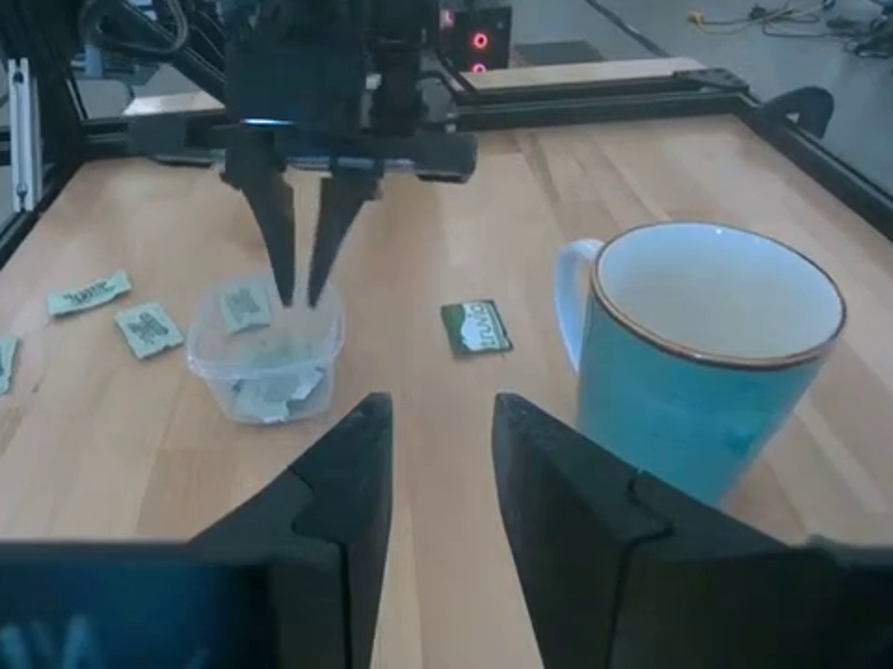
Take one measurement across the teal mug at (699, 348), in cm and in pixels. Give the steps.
Real size ≈ 13.0 cm
Endpoints: (556, 260), (792, 406)
Size in the image = √((792 − 556)² + (406 − 260)²) = 278 px
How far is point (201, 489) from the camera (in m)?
0.321
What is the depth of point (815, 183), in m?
0.531
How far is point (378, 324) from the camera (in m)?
0.417
